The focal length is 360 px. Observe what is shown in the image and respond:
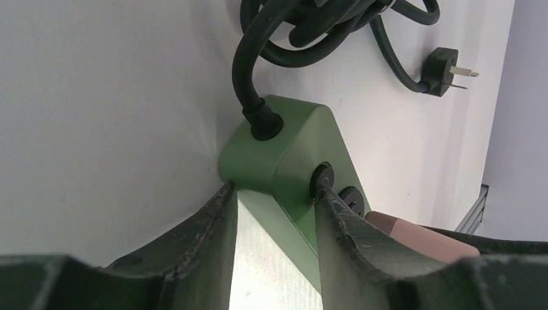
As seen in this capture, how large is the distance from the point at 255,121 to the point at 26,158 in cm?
7.2

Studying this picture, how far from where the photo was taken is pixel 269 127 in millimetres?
136

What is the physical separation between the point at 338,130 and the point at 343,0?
5.3 cm

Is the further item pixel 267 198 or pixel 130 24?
pixel 267 198

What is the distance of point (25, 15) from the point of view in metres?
0.088

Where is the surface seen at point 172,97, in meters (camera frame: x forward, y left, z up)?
(0.124, 0.035, 0.020)

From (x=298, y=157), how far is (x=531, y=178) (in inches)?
27.13

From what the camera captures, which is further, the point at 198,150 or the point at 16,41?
the point at 198,150

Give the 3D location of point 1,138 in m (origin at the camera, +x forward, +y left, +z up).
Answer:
(0.089, 0.068, 0.004)

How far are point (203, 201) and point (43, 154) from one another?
6.2cm

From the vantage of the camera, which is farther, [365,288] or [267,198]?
[267,198]

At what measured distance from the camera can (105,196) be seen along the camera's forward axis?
0.373 feet

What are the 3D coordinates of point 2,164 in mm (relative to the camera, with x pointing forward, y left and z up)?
(91, 69, -2)

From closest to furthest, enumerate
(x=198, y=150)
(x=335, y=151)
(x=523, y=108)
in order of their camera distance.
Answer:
(x=198, y=150) < (x=335, y=151) < (x=523, y=108)

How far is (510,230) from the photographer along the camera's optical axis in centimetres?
69.6

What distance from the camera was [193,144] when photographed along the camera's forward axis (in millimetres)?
135

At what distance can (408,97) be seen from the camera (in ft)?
0.952

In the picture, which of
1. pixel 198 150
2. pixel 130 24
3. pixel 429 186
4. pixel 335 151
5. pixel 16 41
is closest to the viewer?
pixel 16 41

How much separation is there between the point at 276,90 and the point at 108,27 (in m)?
0.080

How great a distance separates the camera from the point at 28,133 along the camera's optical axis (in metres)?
0.094

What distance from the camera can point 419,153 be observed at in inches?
13.51

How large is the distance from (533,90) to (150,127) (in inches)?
27.36

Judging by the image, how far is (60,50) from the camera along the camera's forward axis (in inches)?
3.75
